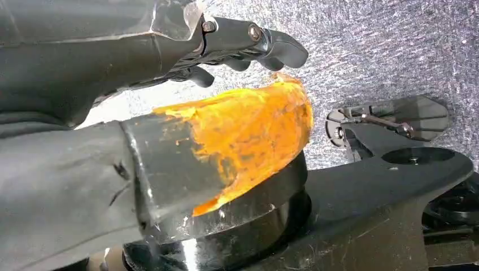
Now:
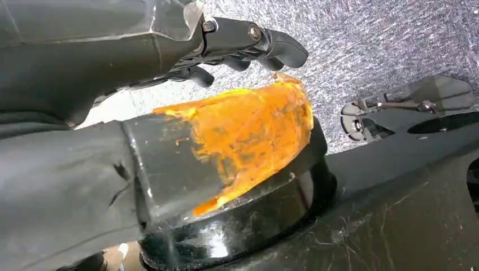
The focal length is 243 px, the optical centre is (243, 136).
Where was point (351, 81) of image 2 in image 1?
[340, 88]
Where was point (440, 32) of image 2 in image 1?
[429, 55]
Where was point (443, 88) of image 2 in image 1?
[423, 109]
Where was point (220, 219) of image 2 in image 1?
[203, 240]
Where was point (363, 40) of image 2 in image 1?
[358, 50]
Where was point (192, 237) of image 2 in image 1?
[176, 252]
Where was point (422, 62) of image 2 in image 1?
[409, 81]
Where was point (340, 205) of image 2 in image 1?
[311, 234]
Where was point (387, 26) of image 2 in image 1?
[382, 41]
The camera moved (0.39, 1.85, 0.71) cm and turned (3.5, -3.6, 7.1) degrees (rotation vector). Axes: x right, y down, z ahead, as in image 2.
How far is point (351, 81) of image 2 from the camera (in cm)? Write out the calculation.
In image 1: (340, 88)
Lens distortion: small
With the camera's turn undone = (340, 88) rotated by (-3.5, 3.6, -7.1) degrees = (351, 89)
Parallax in y = 89 − 81 = 8 px, too small to triangulate
Depth ≈ 54.3 cm
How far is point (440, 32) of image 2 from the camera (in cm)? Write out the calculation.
In image 1: (429, 55)
Lens distortion: small
With the camera's turn undone = (429, 55) rotated by (-3.5, 3.6, -7.1) degrees = (439, 44)
Parallax in y = 44 − 32 = 12 px
Pixels from centre = 44 − 136 = -92 px
Depth = (focal length × move down − pixels from centre × move ahead) / parallax = (243 × 1.85 − (-92) × 0.71) / 12 = (449.55 − (-65.32)) / 12 = 514.87 / 12 = 42.9 cm
